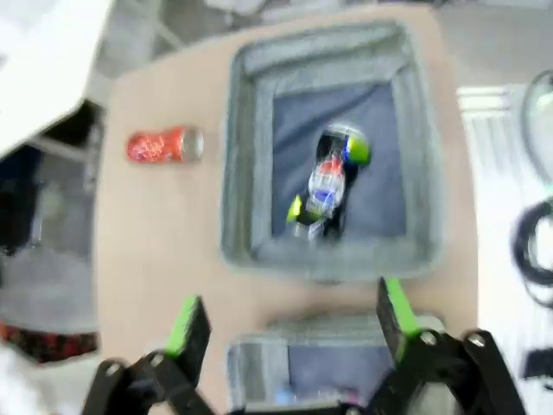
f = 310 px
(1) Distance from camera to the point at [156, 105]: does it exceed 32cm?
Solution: yes
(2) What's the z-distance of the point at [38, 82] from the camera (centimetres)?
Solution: 73.7
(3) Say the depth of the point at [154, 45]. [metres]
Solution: 1.701
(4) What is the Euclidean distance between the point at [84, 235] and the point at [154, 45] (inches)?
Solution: 51.4
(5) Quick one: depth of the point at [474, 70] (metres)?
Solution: 1.038
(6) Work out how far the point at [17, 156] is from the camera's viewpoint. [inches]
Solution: 65.4
